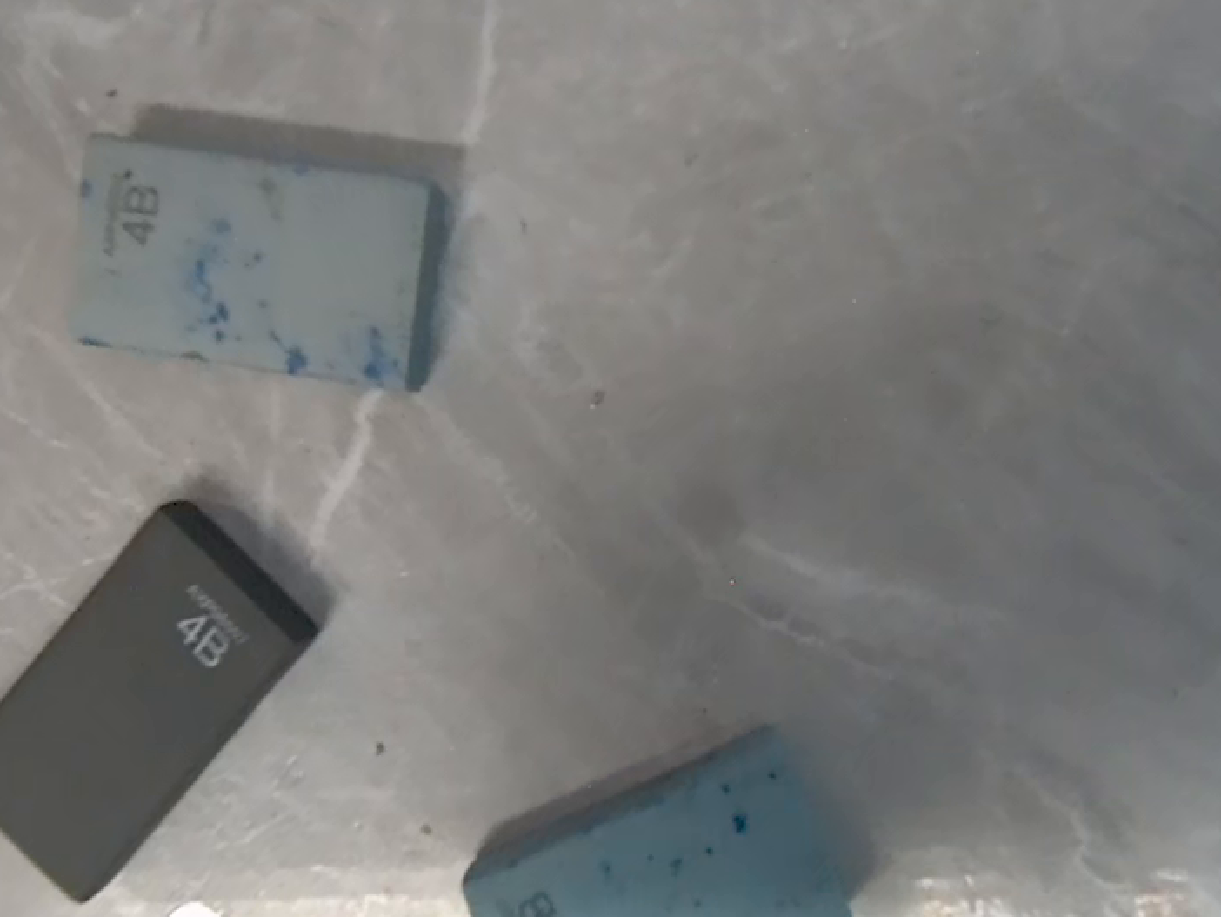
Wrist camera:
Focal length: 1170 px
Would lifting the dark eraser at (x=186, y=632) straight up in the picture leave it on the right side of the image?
No.
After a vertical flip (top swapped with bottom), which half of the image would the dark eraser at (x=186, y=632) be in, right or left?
Left.
